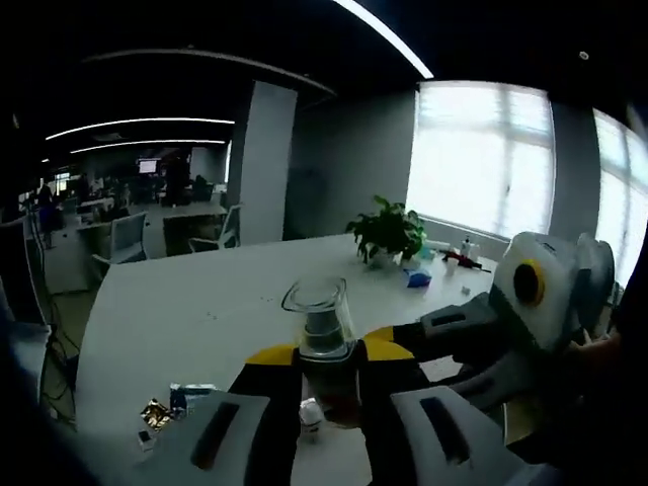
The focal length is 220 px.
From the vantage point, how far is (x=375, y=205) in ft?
9.47

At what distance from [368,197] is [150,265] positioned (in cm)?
271.8

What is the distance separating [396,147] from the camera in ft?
8.24

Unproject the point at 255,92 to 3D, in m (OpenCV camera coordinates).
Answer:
(-1.008, -2.087, 2.321)

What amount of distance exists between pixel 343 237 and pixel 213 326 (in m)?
1.22

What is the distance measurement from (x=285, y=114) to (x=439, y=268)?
289.1 centimetres

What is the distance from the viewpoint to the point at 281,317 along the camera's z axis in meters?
0.62

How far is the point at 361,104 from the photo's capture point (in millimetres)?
2782

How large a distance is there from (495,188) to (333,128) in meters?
2.68

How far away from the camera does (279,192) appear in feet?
10.26

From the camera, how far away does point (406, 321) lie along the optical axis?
64.3 cm

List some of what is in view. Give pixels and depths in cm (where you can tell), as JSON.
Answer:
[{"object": "pump bottle", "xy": [322, 334]}, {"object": "long white table", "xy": [192, 304], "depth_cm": 58.8}, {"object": "potted plant", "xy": [387, 231], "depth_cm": 101.4}]

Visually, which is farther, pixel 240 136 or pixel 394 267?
pixel 240 136

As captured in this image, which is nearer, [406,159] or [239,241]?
[406,159]

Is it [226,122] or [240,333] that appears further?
[226,122]

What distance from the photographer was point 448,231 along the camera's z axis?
7.063 feet

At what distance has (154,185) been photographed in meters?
2.96

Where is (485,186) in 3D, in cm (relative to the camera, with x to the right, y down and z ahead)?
(168.4, -59.9, 178.3)
